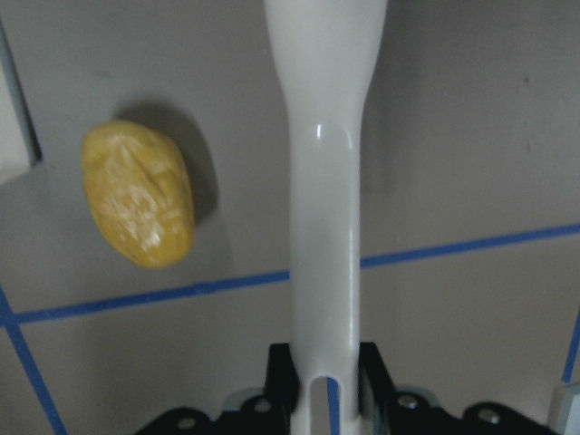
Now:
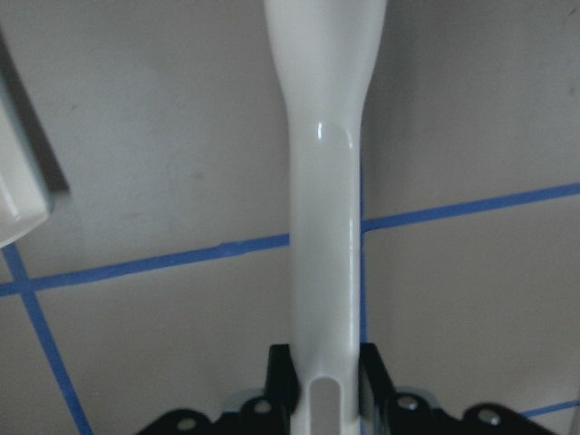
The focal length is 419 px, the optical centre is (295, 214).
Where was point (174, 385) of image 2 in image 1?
[151, 410]
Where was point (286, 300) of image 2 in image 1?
[258, 334]
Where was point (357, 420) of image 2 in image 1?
moved
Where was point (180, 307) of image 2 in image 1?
[156, 340]
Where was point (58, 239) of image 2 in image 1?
[39, 278]
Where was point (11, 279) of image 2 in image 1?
out of view
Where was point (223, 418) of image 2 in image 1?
on the gripper
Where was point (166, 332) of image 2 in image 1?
[143, 362]
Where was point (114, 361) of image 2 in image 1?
[94, 387]
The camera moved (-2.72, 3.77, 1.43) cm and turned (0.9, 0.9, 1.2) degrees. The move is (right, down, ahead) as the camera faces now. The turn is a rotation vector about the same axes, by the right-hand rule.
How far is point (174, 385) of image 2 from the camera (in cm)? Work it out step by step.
Same point in image 1: (151, 410)
Lens distortion: small
Without the rotation = (151, 410) rotated by (-0.9, -0.9, -1.2) degrees = (147, 422)
Shift in y = 422 − 385 = 37 px
Pixels from centre = 422 − 214 = 208 px
Depth = (focal length × move down − pixels from centre × move ahead) ÷ shift = (419 × 3.77 − 208 × 1.43) ÷ 37 = (1579.63 − 297.44) ÷ 37 = 1282.19 ÷ 37 = 34.7 cm
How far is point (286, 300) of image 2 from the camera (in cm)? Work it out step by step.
Same point in image 1: (258, 334)
Lens distortion: small
Without the rotation = (258, 334) rotated by (-0.9, -0.9, -1.2) degrees = (254, 342)
Shift in y = 342 − 300 = 42 px
Pixels from centre = 342 − 214 = 128 px
Depth = (focal length × move down − pixels from centre × move ahead) ÷ shift = (419 × 3.77 − 128 × 1.43) ÷ 42 = (1579.63 − 183.04) ÷ 42 = 1396.59 ÷ 42 = 33.3 cm
